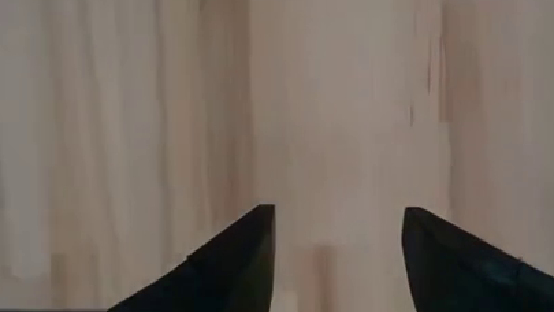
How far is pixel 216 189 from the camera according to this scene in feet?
0.841

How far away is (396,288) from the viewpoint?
261mm

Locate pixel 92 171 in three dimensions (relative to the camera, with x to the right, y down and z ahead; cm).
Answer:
(-10.3, 0.9, 25.5)

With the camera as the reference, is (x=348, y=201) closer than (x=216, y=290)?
No

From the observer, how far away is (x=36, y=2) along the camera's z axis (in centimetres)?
24.9

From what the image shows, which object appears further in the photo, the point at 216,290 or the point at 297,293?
the point at 297,293

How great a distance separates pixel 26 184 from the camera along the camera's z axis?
0.839 feet

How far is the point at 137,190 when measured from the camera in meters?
0.256

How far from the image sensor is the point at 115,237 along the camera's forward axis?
25.8 centimetres

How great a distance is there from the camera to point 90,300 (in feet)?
0.854

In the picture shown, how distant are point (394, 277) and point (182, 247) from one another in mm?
126

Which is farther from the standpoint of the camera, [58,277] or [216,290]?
[58,277]

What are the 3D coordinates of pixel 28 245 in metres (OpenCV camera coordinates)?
(-0.140, 0.050, 0.258)

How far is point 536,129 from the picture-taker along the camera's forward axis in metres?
0.255

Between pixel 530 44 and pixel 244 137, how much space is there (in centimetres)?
17.8

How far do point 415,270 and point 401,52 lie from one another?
0.599ft

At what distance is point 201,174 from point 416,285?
17.8cm

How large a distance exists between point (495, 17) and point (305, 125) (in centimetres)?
12.9

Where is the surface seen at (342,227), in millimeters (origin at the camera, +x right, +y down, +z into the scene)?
(39, 42, 258)

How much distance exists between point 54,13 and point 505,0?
0.842ft

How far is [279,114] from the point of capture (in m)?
0.254
